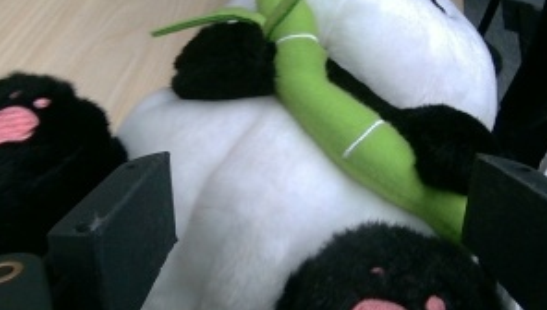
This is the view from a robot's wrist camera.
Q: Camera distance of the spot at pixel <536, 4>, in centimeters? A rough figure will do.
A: roughly 140 centimeters
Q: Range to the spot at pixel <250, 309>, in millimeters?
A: roughly 101 millimeters
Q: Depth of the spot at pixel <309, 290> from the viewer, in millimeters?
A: roughly 81 millimeters
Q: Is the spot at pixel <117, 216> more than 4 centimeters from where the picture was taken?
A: yes
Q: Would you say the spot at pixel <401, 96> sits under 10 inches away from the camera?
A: yes
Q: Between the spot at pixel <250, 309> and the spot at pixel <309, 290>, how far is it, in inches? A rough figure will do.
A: roughly 1 inch
